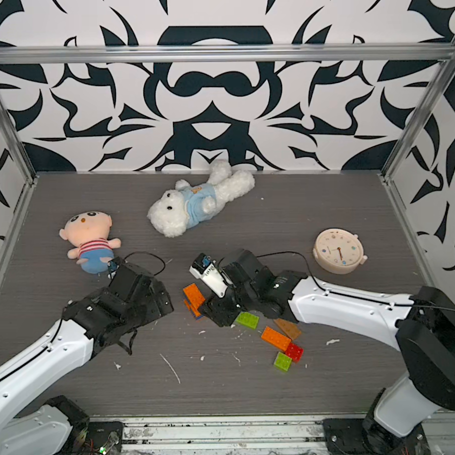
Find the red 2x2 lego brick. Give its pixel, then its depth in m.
(295, 352), 0.851 m
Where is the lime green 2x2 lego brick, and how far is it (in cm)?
(283, 362), 83.8 cm
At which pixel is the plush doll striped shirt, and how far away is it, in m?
(90, 231), 0.982 m
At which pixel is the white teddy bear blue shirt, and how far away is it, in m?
(176, 210), 1.026 m
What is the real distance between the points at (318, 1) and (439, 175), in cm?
57.1
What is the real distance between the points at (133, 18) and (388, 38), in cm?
63.1
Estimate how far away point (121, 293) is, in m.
0.64
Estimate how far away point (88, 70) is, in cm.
100.0
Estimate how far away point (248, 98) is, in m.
1.07
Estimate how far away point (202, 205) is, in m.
1.00
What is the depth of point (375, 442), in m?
0.67
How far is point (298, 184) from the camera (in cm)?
123.1
